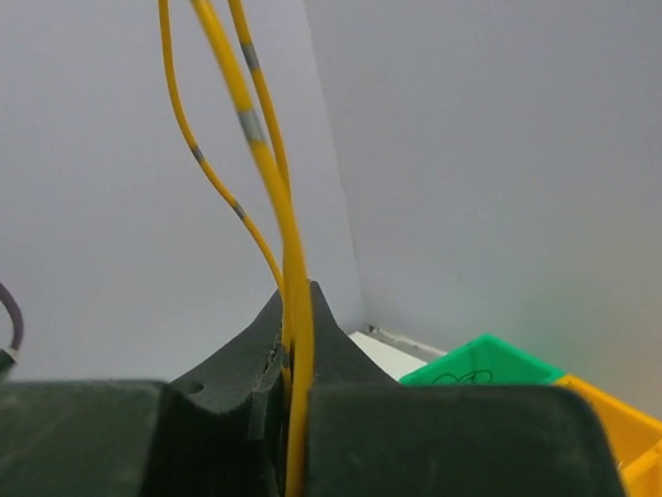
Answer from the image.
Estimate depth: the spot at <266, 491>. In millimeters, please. Around 65 mm.
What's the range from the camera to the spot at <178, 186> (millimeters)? I'd say 660 mm.
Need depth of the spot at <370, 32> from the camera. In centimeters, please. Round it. It's about 67 cm away.
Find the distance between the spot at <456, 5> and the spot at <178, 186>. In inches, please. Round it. approx 16 in
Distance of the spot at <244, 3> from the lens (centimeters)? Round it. I'd estimate 67 cm.
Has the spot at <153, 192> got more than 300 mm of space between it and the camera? yes
